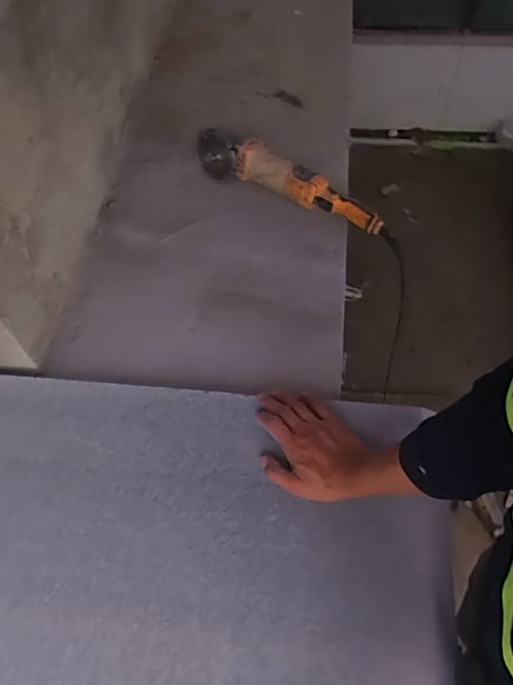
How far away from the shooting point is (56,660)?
1.891 feet

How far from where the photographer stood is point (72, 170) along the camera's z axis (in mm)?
894

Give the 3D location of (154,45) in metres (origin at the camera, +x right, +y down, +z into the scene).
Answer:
(-0.250, -0.725, 1.272)

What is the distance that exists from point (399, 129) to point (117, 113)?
1.638 meters

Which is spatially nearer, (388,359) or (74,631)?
(74,631)

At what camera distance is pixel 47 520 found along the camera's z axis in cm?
66.9

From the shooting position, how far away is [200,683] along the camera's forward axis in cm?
56.3

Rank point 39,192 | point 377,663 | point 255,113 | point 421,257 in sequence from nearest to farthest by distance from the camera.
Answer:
point 377,663
point 39,192
point 255,113
point 421,257

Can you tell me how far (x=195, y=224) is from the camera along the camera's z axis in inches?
38.56

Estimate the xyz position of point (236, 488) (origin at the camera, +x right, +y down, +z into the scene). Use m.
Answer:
(-0.028, 0.200, 0.683)

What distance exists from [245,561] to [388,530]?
189 millimetres

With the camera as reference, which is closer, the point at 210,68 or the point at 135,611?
the point at 135,611

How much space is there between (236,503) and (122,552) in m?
0.160

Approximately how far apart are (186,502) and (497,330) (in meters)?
1.482

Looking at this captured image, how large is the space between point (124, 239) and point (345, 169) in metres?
0.495

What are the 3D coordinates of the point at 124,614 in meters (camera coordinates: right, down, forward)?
(-0.160, 0.330, 0.598)

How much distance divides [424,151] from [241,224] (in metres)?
1.610

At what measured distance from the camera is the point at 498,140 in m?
2.427

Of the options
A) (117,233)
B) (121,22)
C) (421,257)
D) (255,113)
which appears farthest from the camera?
(421,257)

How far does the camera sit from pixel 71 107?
0.869m

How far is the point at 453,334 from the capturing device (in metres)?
1.818

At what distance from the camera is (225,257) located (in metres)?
0.944

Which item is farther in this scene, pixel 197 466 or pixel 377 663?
pixel 197 466
